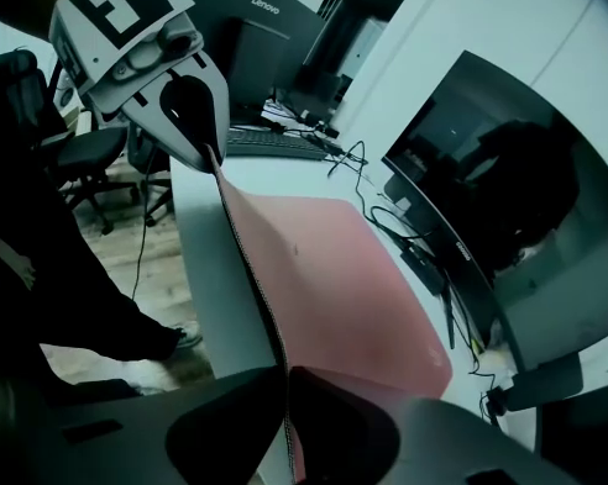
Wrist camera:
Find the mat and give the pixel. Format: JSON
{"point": [333, 268]}
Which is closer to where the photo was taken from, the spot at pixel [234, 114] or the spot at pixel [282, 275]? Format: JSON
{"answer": "spot at pixel [282, 275]"}
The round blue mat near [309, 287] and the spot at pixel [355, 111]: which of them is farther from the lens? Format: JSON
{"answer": null}
